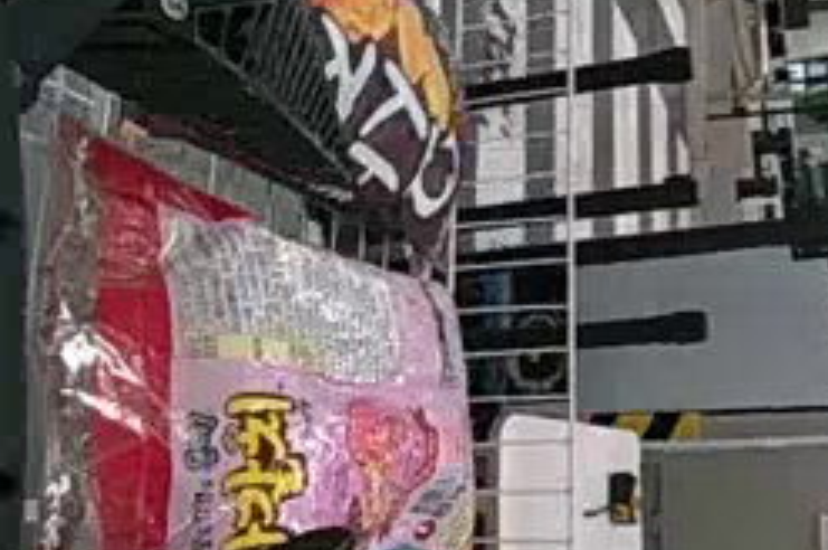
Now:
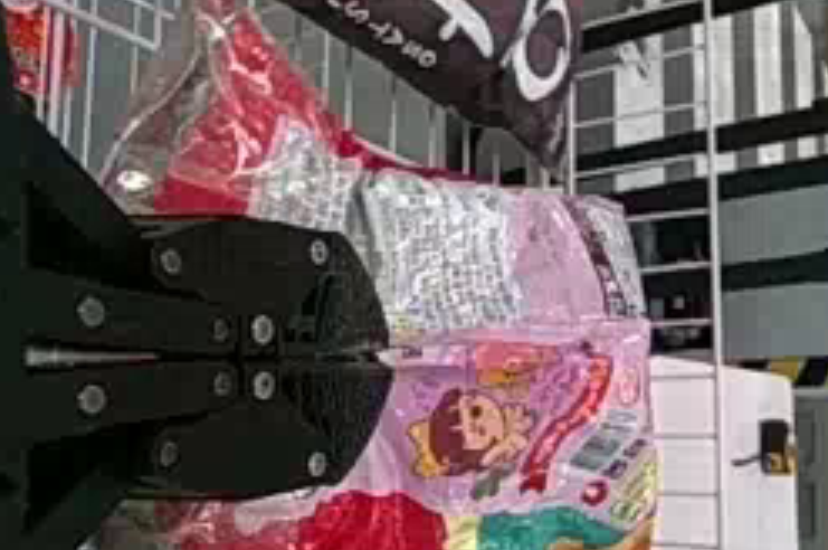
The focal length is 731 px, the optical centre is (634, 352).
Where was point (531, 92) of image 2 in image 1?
[424, 210]
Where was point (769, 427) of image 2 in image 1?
[617, 480]
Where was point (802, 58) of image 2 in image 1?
[658, 127]
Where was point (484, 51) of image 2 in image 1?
[390, 188]
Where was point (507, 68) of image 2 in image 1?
[407, 197]
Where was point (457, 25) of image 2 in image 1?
[371, 173]
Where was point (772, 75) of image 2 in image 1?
[630, 143]
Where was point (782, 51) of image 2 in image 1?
[639, 121]
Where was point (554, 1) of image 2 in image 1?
[448, 141]
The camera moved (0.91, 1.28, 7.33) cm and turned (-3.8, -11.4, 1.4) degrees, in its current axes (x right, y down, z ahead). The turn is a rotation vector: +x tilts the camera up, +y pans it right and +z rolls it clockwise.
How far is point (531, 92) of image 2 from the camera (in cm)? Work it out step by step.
In image 1: (424, 210)
Lens distortion: small
With the camera's turn undone = (424, 210) rotated by (3.8, 11.4, -1.4) degrees = (569, 168)
Shift in y = 168 - 92 = 76 px
Pixels from centre = 168 - 352 = -184 px
Depth = (focal length * move down - pixels from centre * move ahead) / shift = (731 * 1.28 - (-184) * 7.33) / 76 = (935.68 - (-1348.72)) / 76 = 2284.4 / 76 = 30.1 cm
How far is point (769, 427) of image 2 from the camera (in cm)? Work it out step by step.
In image 1: (617, 480)
Lens distortion: small
With the camera's turn undone = (617, 480) rotated by (3.8, 11.4, -1.4) degrees = (766, 431)
Shift in y = 431 - 427 = 4 px, too small to triangulate
Depth by eye ~ 109.6 cm
